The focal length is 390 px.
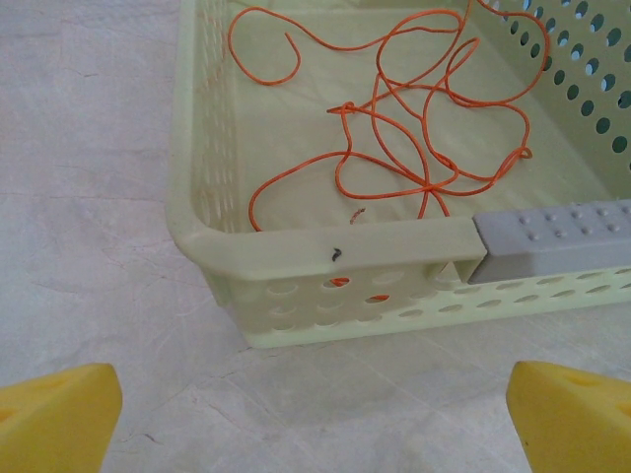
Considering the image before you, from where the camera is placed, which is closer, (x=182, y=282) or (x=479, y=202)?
(x=182, y=282)

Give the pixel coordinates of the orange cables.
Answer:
(344, 109)

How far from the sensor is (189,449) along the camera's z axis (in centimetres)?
12.8

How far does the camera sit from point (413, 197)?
193 millimetres

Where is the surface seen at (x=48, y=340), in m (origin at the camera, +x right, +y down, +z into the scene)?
(-0.101, 0.040, 0.148)

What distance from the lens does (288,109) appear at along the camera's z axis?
0.753 feet

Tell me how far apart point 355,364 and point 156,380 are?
2.90 inches

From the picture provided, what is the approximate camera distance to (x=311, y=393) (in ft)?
0.459

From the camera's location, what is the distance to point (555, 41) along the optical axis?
230 millimetres

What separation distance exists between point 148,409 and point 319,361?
0.063m

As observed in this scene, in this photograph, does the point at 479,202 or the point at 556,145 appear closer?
the point at 479,202

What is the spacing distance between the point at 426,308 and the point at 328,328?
0.033m

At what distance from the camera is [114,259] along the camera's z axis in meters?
0.170

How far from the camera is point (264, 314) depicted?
0.115 m

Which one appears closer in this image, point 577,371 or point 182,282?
point 577,371

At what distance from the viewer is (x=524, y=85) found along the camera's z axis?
25.2 centimetres

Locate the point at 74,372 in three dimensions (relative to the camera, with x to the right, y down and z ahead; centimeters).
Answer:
(-5.2, 3.0, 8.4)

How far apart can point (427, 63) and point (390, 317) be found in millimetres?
207
